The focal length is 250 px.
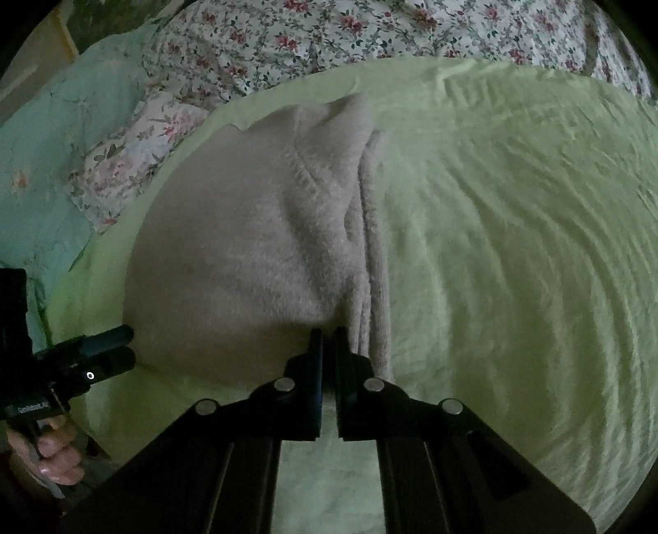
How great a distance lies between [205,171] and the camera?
0.625ft

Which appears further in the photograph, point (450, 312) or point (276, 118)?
point (276, 118)

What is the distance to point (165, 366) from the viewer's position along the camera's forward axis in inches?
5.54

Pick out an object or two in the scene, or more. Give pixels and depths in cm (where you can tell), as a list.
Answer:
- pale teal cover (49, 156)
- floral pillow (123, 160): 42.4 cm

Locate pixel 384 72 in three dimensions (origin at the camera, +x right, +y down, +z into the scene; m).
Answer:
(0.101, -0.345, 0.330)

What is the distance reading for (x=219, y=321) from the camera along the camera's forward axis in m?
0.126

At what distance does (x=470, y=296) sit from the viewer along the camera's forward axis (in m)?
0.129

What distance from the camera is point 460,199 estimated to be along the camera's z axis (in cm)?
17.1

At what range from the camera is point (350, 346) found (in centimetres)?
10.7

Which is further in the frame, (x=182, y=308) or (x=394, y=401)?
(x=182, y=308)

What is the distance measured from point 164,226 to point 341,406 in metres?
0.181

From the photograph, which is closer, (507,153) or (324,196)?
(324,196)

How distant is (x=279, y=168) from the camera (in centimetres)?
15.0

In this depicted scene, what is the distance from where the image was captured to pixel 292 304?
12.0 centimetres

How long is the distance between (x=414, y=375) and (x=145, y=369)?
8.05 inches

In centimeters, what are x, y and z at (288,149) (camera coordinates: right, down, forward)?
(-2.6, -8.5, 16.1)

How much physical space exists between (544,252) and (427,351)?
3.91 inches

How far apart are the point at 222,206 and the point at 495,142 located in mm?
264
